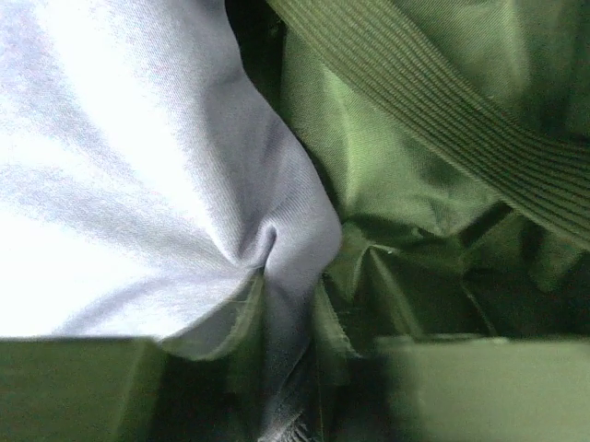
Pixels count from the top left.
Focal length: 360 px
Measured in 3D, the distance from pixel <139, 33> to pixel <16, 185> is 78 millimetres.
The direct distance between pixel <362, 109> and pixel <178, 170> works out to 64 millimetres.
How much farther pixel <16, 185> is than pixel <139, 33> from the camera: 31 millimetres.
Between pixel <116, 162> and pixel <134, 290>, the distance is 52 millimetres.
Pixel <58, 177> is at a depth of 131 millimetres.
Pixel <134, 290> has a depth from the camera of 145 millimetres.
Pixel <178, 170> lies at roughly 116 millimetres from the camera.
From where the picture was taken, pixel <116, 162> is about 125 millimetres away.
